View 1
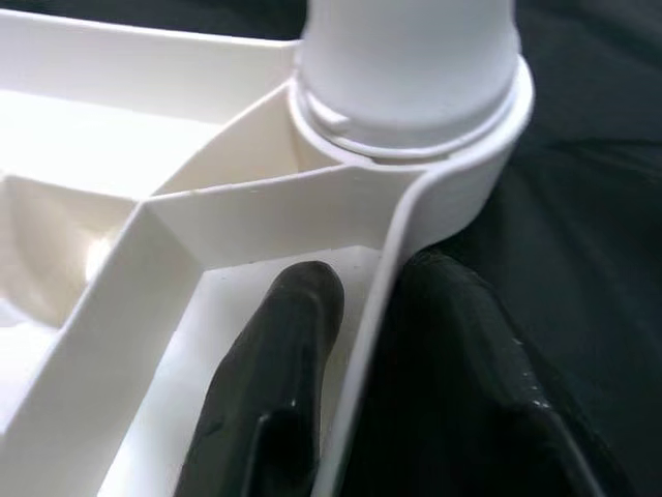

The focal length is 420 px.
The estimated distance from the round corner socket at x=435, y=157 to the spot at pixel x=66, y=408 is 9.6 cm.
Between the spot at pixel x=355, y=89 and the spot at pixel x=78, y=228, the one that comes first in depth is the spot at pixel x=355, y=89.
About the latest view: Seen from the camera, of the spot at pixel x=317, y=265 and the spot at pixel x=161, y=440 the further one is the spot at pixel x=161, y=440.
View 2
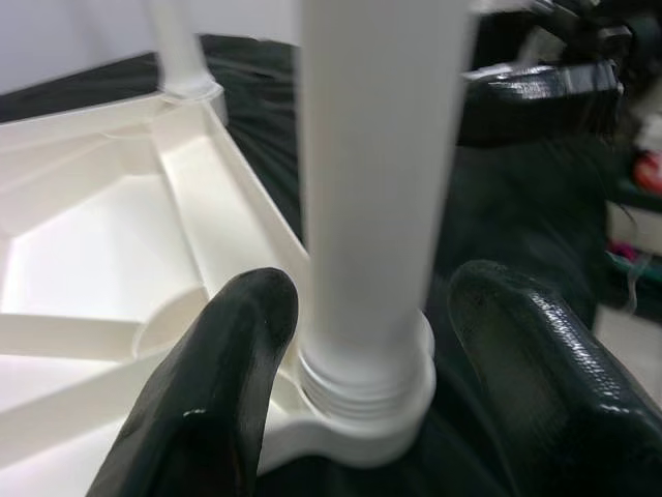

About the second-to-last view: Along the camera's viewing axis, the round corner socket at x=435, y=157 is 8.7 cm out.
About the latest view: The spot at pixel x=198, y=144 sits 35.1 cm from the camera.
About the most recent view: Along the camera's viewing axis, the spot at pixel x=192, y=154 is 33.7 cm out.
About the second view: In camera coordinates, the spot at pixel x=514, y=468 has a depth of 7.1 cm.
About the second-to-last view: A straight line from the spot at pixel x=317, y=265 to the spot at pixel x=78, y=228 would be 9.2 cm long.
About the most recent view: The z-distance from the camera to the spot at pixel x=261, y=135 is 40.2 cm.
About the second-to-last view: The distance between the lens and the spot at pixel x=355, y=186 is 9.3 cm.
